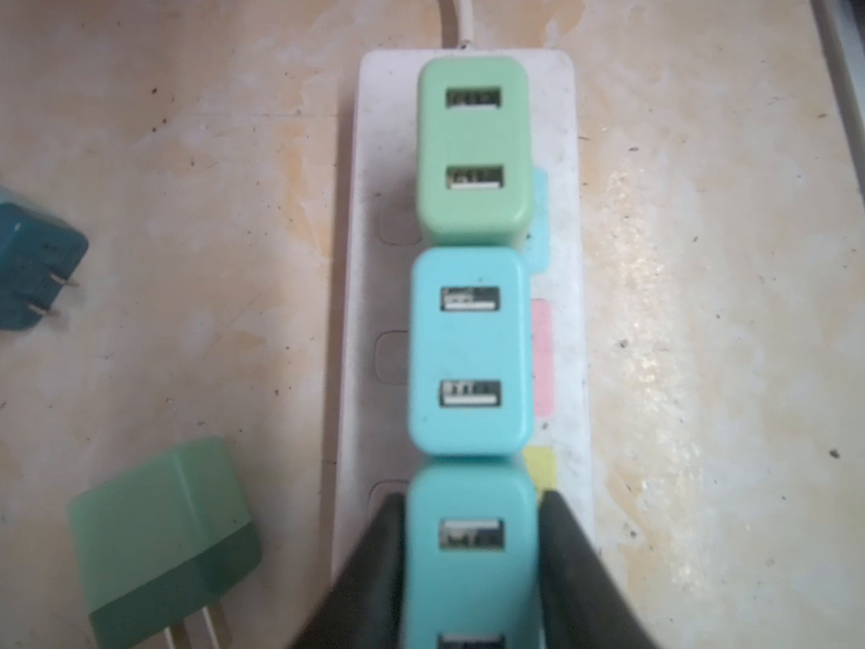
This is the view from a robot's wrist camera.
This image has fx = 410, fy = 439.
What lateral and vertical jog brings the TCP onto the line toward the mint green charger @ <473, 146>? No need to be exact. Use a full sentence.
To line the gripper up with the mint green charger @ <473, 146>, it should move 1 mm to the right and 73 mm up.
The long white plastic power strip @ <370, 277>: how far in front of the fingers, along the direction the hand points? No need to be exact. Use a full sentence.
The remaining forward travel before the fingers are even with the long white plastic power strip @ <370, 277> is 57 mm.
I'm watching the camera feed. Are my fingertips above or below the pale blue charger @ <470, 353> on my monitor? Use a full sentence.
The fingertips appear below the pale blue charger @ <470, 353> in the image.
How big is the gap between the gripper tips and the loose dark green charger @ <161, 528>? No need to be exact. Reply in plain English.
Straight-line range from the fingertips to the loose dark green charger @ <161, 528>: 99 mm.
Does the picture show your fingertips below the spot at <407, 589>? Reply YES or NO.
NO.
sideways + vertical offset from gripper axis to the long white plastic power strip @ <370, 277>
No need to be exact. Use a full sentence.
The sideways and vertical offset from the gripper's axis to the long white plastic power strip @ <370, 277> is 31 mm to the left and 31 mm up.
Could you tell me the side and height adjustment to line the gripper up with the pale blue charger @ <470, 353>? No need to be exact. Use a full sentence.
You point straight at the pale blue charger @ <470, 353> after moving 0 mm to the right and 39 mm up.
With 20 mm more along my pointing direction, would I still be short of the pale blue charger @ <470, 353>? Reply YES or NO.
NO.
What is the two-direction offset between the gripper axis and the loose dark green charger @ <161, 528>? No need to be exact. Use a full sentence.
In the end effector's frame, pointing the fingers straight at the loose dark green charger @ <161, 528> calls for a shift of 93 mm to the left and 29 mm down.
